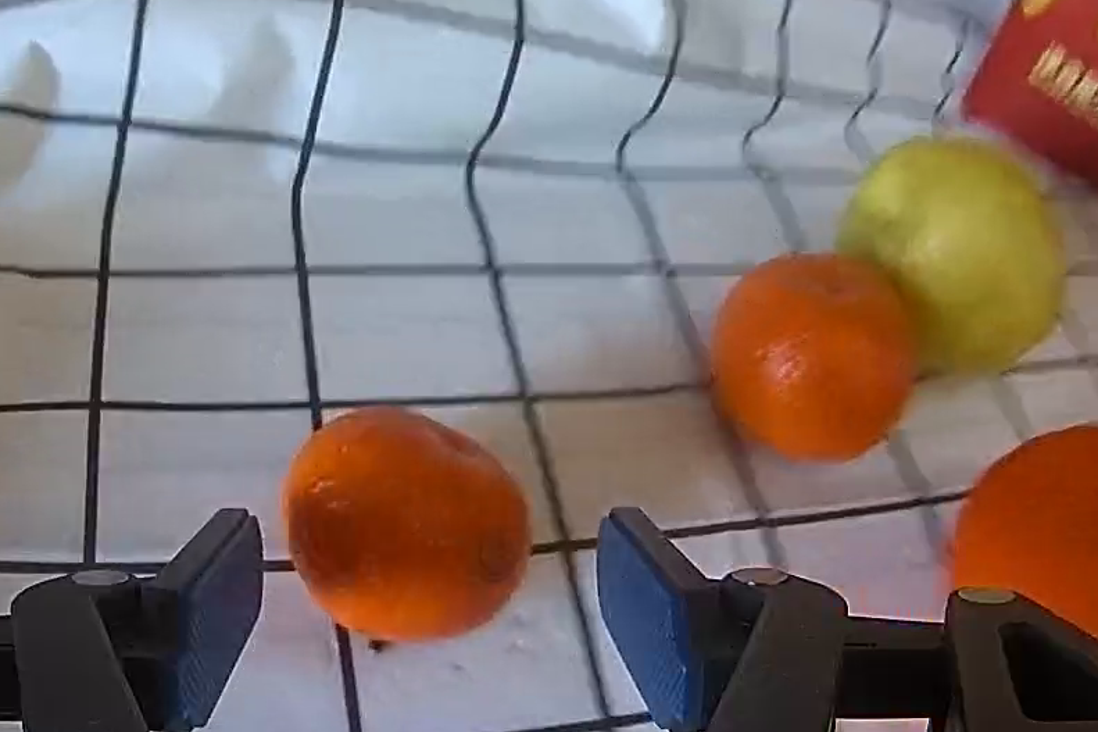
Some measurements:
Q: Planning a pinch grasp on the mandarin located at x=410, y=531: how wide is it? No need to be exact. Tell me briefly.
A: Around 4cm across.
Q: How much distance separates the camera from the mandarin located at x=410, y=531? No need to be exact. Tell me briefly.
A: I'd say 16cm.
